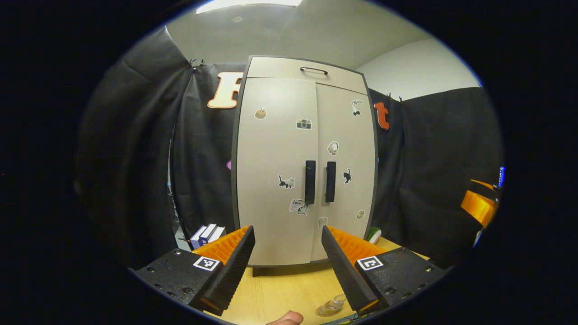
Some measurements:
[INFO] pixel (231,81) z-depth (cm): 69.1
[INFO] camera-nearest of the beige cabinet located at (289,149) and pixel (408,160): beige cabinet located at (289,149)
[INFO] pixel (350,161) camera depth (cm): 45.2
